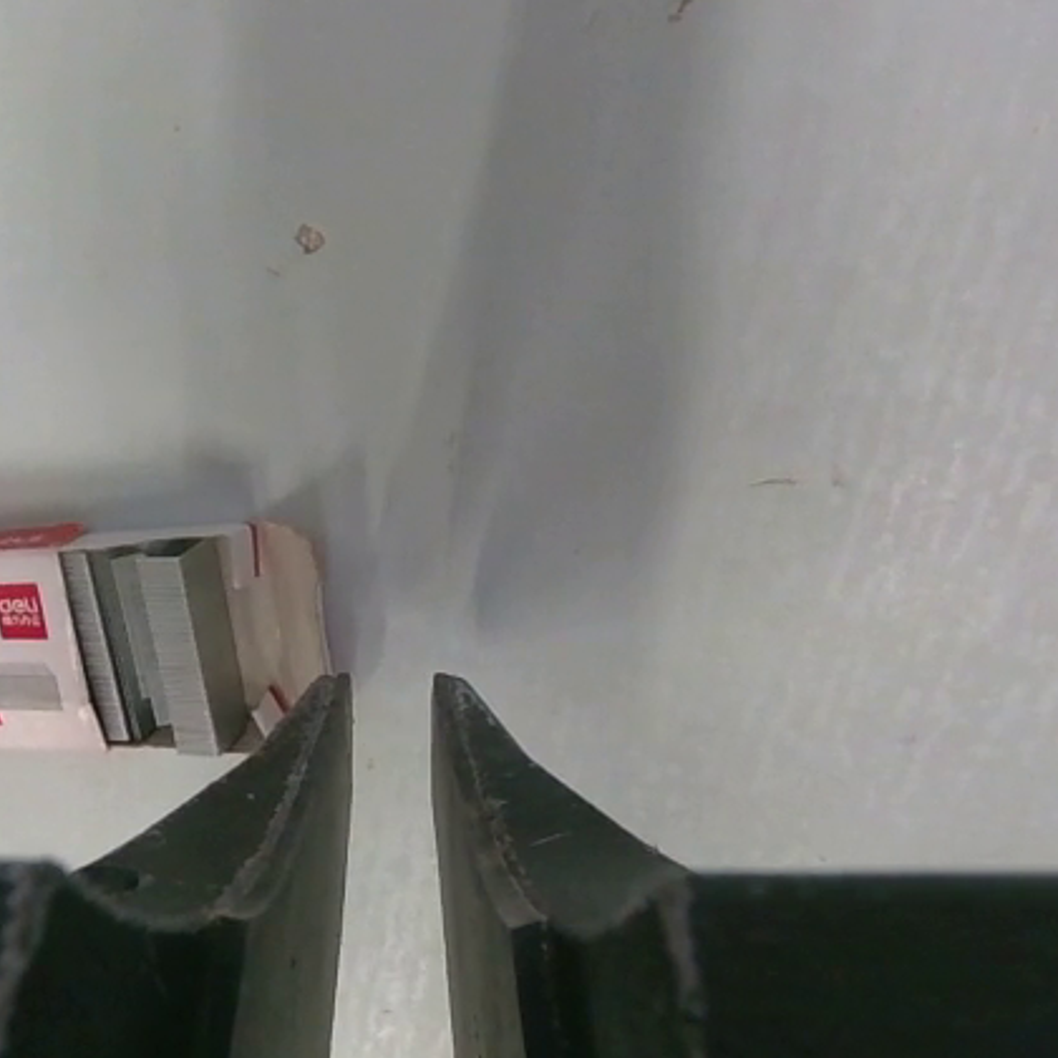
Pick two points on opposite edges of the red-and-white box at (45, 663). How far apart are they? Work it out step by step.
True size ~ 3.6 cm
Opposite edges: (37, 528), (51, 747)
Size in pixels = sqrt((51 - 37)**2 + (747 - 528)**2) = 219 px
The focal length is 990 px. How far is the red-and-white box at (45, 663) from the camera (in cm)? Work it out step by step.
Depth = focal length * true size / size in pixels = 990 * 3.6 / 219 = 16.3 cm
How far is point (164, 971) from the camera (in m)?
0.04
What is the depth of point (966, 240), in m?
0.11
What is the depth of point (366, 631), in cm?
15.3
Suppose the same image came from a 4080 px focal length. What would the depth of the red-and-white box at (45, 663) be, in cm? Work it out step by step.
Depth = focal length * true size / size in pixels = 4080 * 3.6 / 219 = 67.1 cm
